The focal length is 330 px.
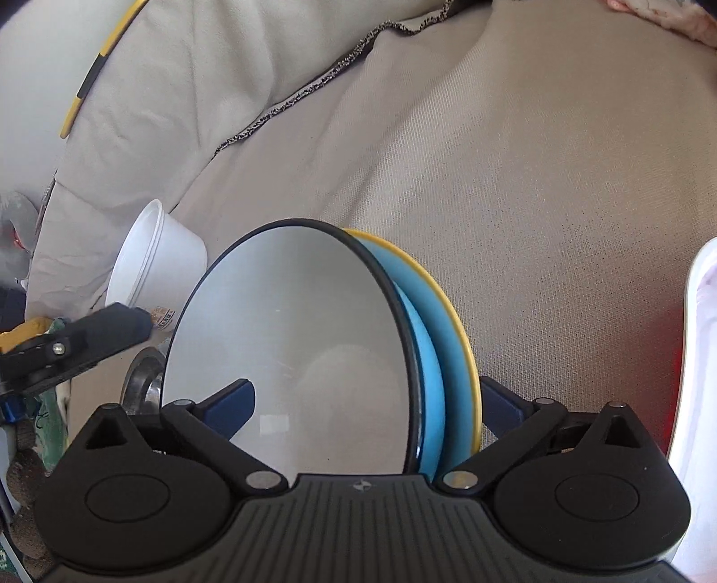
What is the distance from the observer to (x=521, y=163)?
165 millimetres

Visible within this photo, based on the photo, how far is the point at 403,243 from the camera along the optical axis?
19.2 cm

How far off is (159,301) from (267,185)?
0.154 metres

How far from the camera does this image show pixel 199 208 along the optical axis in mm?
403

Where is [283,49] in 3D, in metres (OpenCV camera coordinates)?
(-0.101, -0.324, 0.330)

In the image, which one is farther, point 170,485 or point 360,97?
point 360,97

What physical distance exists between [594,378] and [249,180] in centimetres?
36.1

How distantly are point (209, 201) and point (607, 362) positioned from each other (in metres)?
0.439

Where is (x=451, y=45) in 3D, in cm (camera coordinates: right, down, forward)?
(8.2, -23.8, 23.5)

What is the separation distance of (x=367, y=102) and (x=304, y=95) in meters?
0.150

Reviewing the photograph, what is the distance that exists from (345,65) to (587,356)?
1.274 ft

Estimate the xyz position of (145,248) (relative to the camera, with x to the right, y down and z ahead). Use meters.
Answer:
(-0.250, -0.063, 0.325)

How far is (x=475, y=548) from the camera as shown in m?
0.039

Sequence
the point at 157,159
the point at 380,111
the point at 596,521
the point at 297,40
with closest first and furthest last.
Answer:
1. the point at 596,521
2. the point at 380,111
3. the point at 297,40
4. the point at 157,159

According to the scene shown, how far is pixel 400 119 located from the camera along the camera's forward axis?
0.692 ft

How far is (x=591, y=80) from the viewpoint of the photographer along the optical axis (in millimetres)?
148

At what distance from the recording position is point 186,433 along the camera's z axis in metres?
0.069

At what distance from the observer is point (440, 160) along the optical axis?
19.4cm

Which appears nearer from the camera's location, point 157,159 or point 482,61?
point 482,61

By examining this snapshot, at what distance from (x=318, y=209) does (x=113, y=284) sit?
0.927 ft

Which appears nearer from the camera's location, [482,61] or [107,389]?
[482,61]

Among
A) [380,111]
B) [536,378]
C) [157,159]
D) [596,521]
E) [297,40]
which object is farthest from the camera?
[157,159]

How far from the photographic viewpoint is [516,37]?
18.8 centimetres
